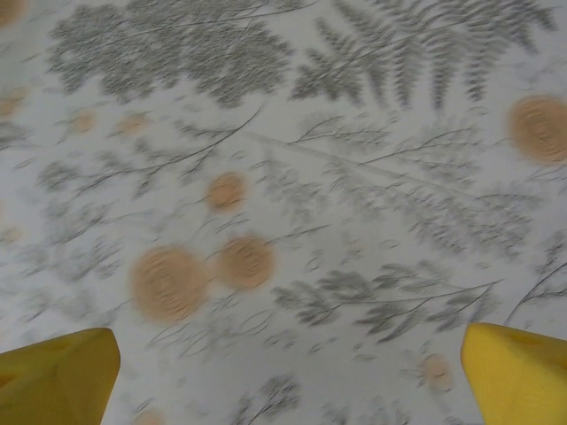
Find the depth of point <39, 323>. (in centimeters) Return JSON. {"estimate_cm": 17.2}
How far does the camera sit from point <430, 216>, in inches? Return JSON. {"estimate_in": 7.0}
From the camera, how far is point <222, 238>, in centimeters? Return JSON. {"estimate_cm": 17.9}
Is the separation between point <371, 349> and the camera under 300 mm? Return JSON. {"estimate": true}
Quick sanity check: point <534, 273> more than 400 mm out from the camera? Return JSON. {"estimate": false}
